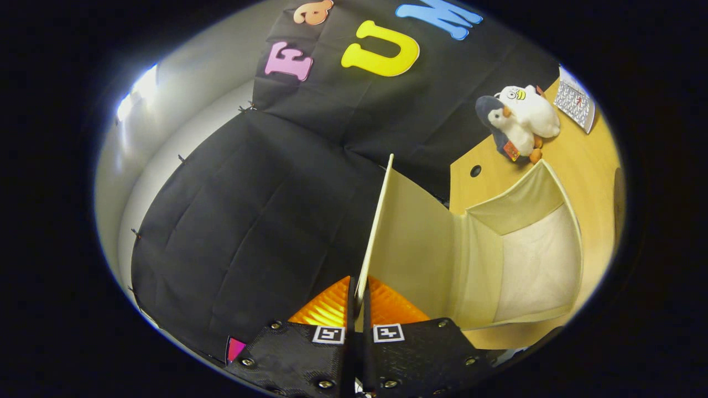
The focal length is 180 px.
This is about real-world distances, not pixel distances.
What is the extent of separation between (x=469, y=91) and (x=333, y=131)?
2.330ft

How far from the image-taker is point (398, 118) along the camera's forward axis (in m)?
0.720

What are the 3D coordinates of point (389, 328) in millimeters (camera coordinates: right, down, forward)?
(15, 66, 66)

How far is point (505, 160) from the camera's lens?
0.423 m

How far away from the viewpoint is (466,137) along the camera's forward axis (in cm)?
67.5

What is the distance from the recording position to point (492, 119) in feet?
0.965

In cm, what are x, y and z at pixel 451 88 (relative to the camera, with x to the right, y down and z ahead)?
(36.6, -53.7, 49.9)

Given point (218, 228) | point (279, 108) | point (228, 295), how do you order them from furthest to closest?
point (279, 108) > point (218, 228) > point (228, 295)

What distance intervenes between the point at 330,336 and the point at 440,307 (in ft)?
0.663

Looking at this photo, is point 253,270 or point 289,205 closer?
point 253,270

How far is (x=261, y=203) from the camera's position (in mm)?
691

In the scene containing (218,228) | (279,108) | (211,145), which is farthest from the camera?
(279,108)

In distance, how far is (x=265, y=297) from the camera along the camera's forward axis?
0.557 m

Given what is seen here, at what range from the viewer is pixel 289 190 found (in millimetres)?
755

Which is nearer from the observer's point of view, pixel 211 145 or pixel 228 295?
pixel 228 295

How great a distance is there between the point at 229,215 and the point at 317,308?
735 mm

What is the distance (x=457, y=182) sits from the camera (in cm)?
67.8

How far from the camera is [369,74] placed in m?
0.567

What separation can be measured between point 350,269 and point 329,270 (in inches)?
3.49

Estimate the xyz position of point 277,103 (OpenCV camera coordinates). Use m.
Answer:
(-0.453, -0.659, 0.789)

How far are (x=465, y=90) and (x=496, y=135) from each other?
344mm

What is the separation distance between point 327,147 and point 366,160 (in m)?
0.227

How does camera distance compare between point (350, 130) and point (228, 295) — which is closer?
point (228, 295)
